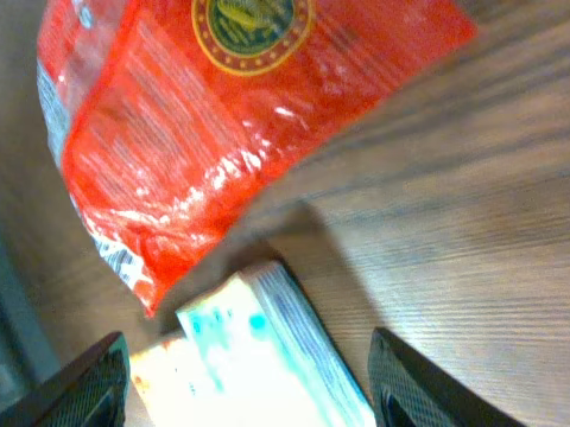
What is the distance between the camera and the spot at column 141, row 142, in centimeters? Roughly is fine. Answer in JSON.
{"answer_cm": 12}
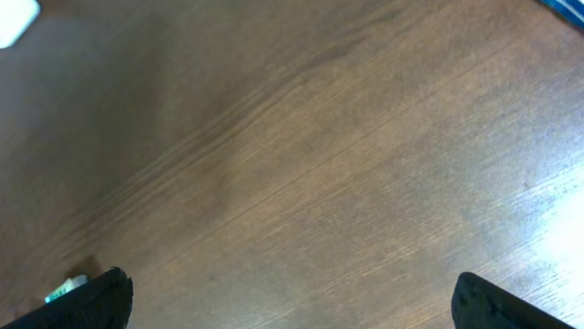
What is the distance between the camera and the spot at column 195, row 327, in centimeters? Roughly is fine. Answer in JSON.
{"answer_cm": 36}
